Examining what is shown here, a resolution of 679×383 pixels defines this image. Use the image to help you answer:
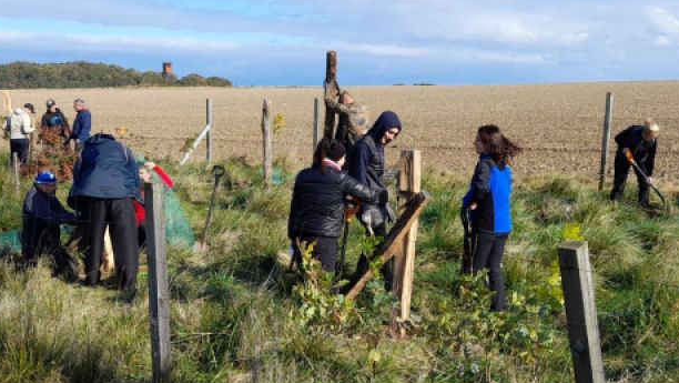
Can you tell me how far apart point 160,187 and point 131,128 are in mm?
32656

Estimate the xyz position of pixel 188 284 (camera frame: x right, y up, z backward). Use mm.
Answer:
(-1181, -729, -6520)

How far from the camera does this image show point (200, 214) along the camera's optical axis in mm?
10023

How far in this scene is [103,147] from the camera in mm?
7006

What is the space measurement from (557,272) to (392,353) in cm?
113

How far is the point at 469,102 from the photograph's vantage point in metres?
50.4

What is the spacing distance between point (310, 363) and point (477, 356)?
1045 millimetres

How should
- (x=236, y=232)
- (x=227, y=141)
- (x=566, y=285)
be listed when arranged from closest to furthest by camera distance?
(x=566, y=285), (x=236, y=232), (x=227, y=141)

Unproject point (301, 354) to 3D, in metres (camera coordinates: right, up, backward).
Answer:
(-0.22, -0.95, -4.85)

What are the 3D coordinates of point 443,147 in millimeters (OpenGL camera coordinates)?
(3181, 1359, -25308)

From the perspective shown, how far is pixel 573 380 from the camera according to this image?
4.50m

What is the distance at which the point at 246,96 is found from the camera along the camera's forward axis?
7013cm

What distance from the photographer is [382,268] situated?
6119 mm

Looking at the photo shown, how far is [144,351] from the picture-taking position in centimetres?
505

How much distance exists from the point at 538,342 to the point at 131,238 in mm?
3987

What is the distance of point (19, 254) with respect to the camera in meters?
7.47

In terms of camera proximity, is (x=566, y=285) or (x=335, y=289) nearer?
(x=566, y=285)

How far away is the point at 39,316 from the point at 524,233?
16.0 feet

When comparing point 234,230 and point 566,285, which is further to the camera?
point 234,230

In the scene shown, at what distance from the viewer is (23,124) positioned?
48.9 feet

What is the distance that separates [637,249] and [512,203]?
7.66 feet

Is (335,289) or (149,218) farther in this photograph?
(335,289)

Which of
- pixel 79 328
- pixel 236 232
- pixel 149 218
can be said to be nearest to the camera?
pixel 149 218
